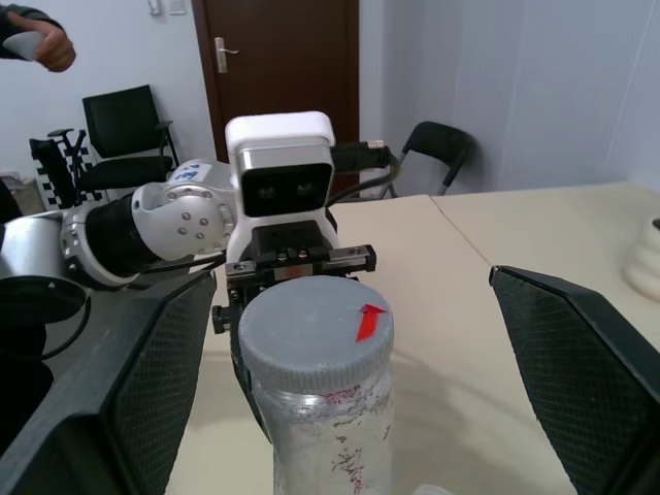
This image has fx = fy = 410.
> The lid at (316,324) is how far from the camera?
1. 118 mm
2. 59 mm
1
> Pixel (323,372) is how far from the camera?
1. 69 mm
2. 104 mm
2
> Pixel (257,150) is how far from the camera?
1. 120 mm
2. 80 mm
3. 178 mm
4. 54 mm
3
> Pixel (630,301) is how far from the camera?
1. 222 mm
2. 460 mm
2
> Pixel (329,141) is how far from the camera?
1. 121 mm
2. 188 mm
2
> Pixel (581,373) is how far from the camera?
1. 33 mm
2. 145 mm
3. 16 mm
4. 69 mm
4
